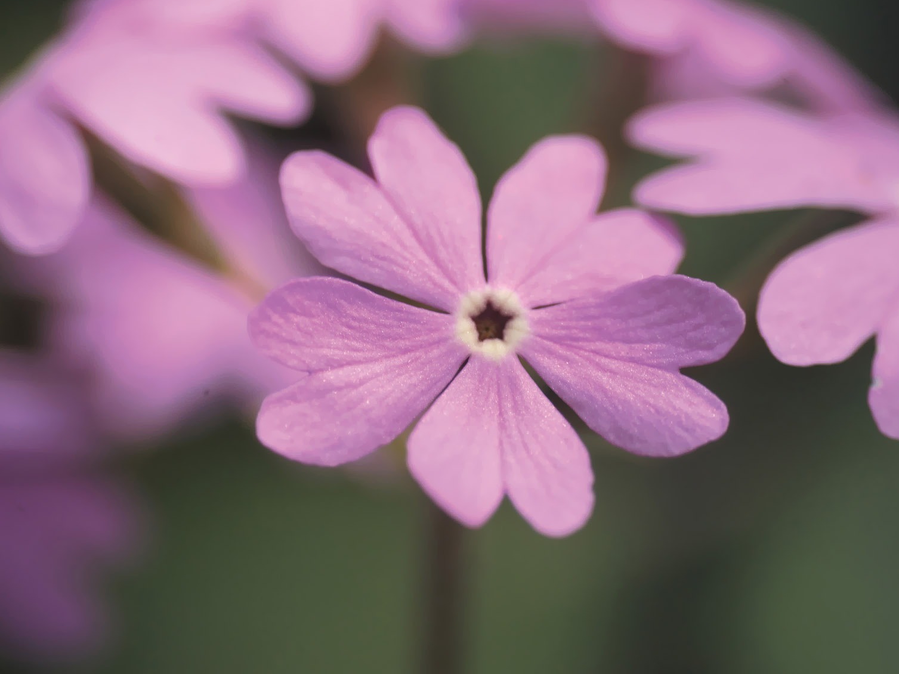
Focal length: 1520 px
The out-of-focus petal at (751, 160) is how far from the camera? No need to be exact.
Answer:
about 0.05 m
The white ring at flower center at (504, 309) is how far from the camera? No need to be exact.
Answer:
about 0.04 m
The pink flower at (486, 324) is how far from the camera? No need to be exact.
Answer:
about 0.04 m
